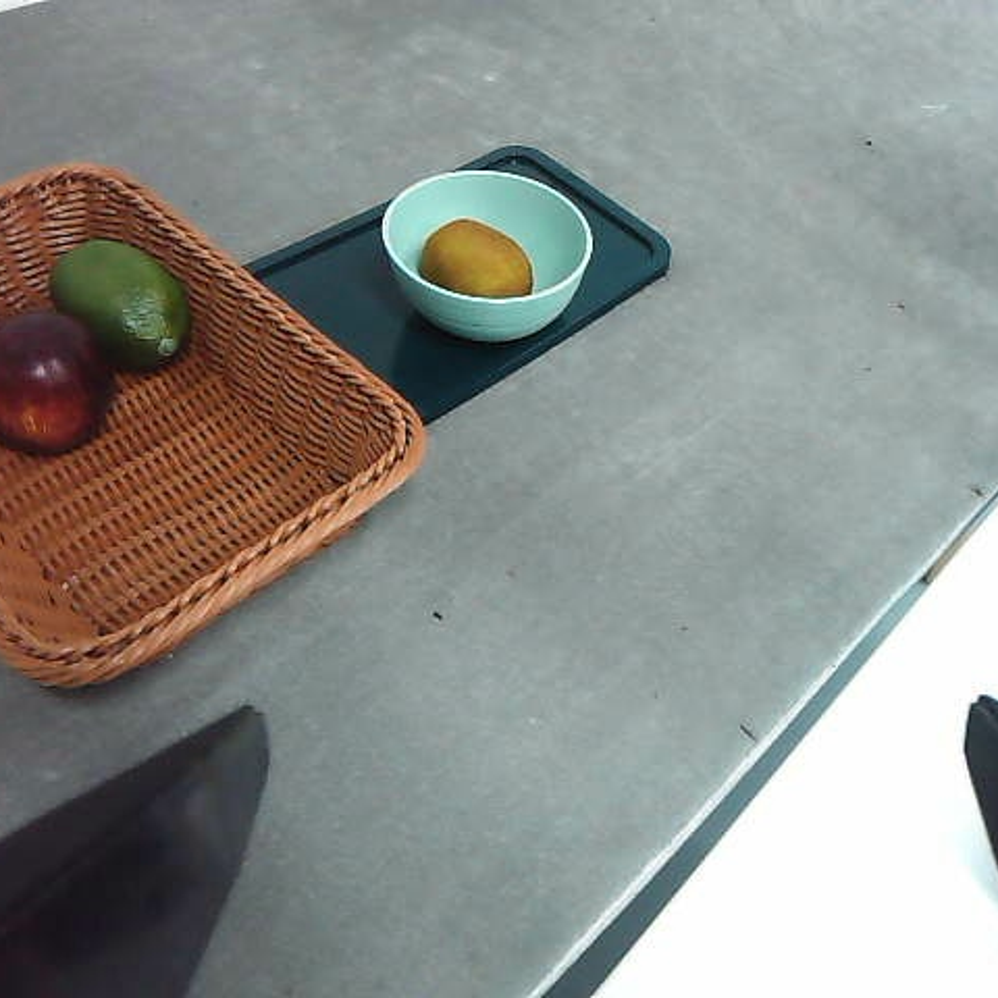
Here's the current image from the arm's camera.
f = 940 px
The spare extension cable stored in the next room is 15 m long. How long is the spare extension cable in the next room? The spare extension cable is 15 m long.
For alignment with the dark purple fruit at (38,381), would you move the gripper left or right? left
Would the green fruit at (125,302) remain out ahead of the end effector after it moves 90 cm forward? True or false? false
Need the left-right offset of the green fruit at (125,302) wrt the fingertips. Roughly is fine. 25 cm to the left
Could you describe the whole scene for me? A camera looks down at a grey tabletop, with dark gripper fingers showing at the lower edges. On the left, a woven orange-brown basket holds a green fruit and a dark reddish-purple one. Behind it, a pale mint bowl with a yellowish-brown item inside sits on a dark teal tray.
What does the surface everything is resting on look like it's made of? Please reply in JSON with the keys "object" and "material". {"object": "table surface", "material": "concrete or stone-like material"}
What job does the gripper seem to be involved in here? Probably sorting or moving produce
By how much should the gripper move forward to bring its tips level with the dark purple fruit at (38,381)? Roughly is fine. 32 cm
